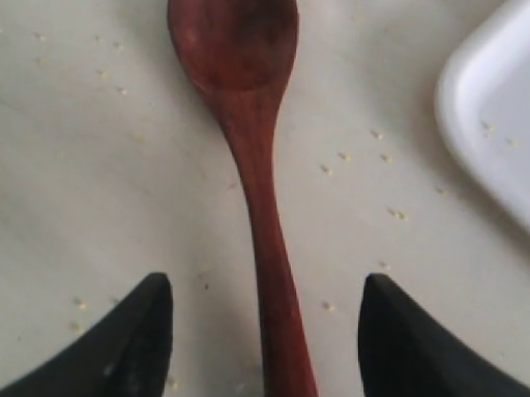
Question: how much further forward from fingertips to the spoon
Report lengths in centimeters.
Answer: 6.8

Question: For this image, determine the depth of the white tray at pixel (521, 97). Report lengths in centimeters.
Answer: 18.1

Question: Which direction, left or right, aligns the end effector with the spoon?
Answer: left

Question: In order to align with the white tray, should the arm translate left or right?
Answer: right

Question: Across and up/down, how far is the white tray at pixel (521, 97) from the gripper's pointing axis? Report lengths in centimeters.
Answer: right 8.9, up 3.4

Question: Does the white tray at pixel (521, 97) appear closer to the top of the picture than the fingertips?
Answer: yes

